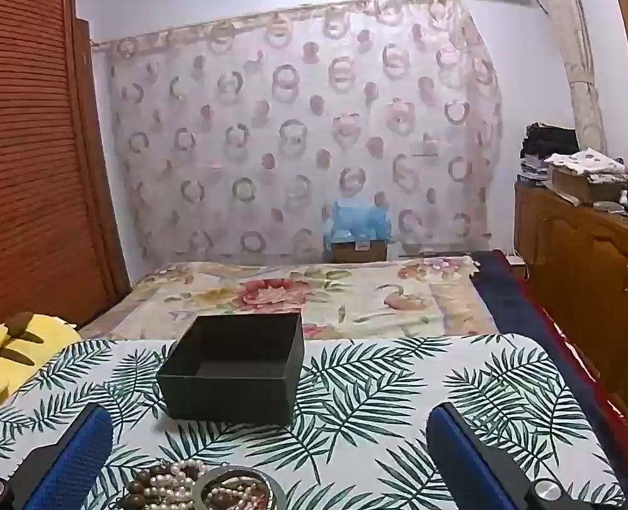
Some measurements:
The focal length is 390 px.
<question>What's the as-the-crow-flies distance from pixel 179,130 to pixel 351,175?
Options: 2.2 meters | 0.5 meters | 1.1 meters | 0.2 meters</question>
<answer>1.1 meters</answer>
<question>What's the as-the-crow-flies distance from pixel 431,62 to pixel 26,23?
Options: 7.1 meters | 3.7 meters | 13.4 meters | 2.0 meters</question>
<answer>2.0 meters</answer>
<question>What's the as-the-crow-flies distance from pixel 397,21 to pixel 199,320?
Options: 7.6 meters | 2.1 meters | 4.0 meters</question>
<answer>2.1 meters</answer>
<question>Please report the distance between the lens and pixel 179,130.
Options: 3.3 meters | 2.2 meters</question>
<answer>2.2 meters</answer>
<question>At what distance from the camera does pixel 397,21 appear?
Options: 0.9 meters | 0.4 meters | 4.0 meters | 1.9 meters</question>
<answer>1.9 meters</answer>
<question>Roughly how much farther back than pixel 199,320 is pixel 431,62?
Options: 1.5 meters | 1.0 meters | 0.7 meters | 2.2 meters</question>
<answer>1.5 meters</answer>
